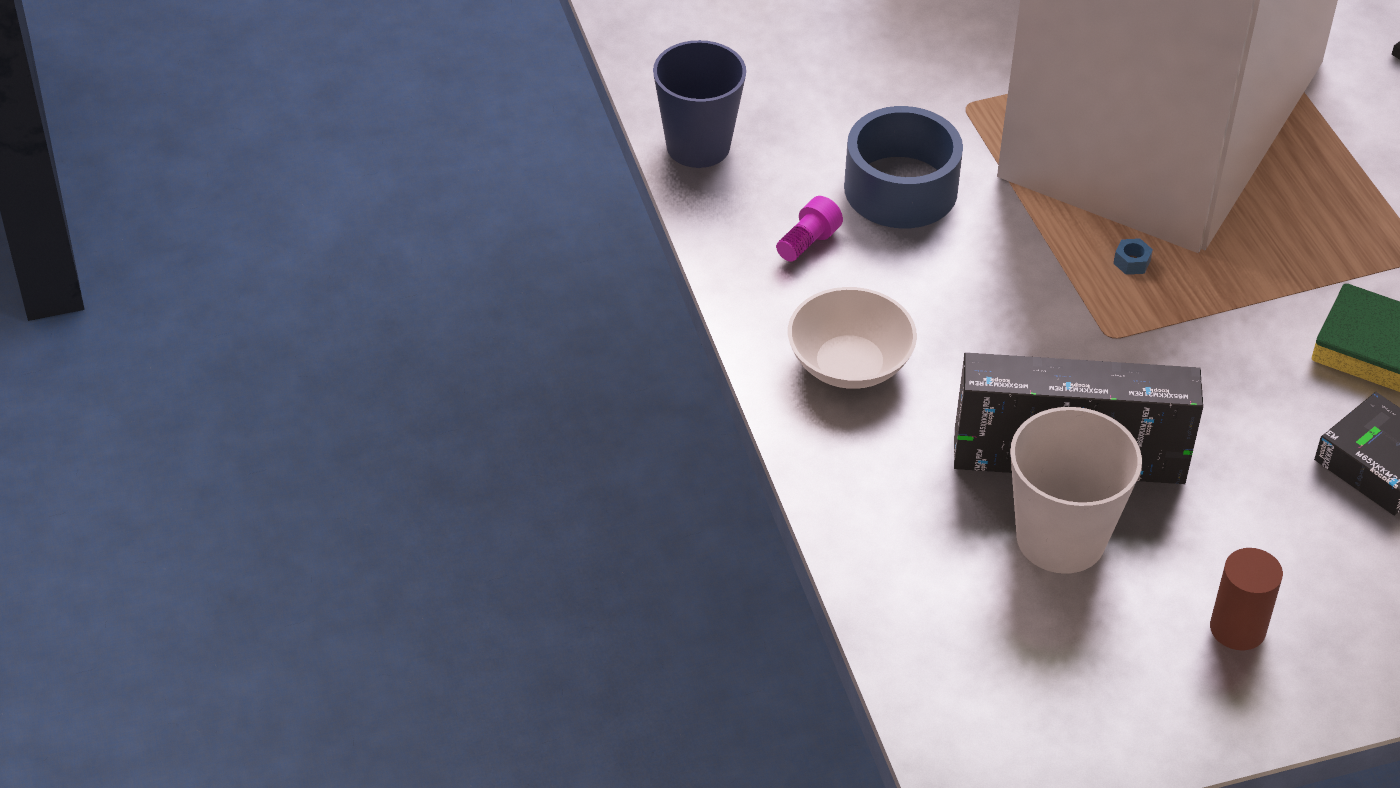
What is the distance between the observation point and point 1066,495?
73.72 inches

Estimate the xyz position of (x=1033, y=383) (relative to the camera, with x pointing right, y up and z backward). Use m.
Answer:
(0.235, 0.007, -1.847)

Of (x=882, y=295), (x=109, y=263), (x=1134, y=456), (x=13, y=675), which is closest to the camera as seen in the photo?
(x=1134, y=456)

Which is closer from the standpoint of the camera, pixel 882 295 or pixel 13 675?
pixel 882 295

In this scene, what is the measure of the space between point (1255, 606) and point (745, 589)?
1.06 meters

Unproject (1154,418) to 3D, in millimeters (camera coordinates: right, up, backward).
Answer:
(320, -17, -1848)

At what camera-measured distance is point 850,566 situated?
1.84m

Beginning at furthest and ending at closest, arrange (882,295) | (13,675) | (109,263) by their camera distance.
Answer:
(109,263), (13,675), (882,295)

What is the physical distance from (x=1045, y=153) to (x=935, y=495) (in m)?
0.34

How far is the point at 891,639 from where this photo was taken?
180.0 cm

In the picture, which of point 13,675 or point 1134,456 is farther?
point 13,675

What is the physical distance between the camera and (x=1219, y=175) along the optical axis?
2.00 m

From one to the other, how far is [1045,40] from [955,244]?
6.98 inches

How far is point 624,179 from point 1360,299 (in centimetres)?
134.8

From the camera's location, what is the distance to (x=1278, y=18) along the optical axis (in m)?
1.96

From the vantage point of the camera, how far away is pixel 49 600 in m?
2.74

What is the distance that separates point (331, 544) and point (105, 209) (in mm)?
603

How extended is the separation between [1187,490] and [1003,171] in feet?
1.13

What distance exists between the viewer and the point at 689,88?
212.4cm

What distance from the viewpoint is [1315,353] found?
1974 millimetres

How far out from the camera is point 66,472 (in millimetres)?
2861

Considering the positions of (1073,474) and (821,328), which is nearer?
(1073,474)

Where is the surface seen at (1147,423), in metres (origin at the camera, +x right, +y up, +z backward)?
(0.316, -0.021, -1.852)
